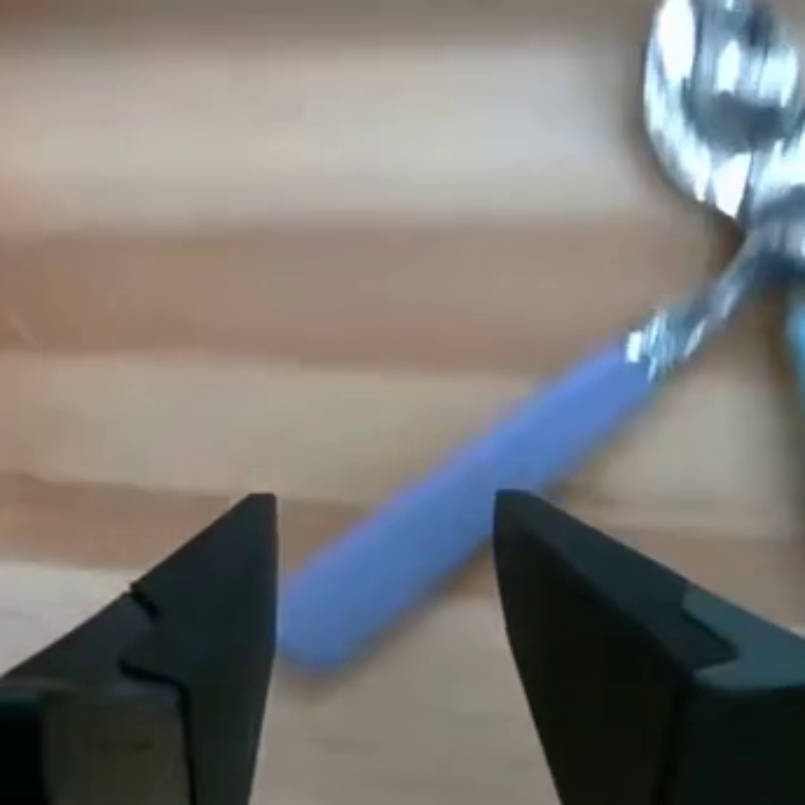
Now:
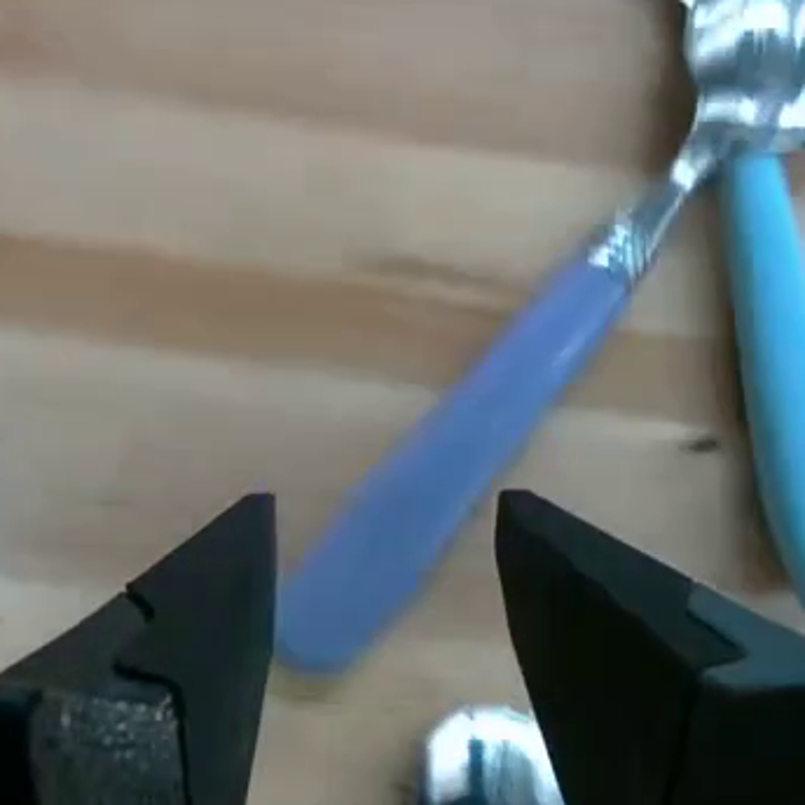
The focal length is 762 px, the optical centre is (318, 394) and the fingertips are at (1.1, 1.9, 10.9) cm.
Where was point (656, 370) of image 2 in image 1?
[758, 571]
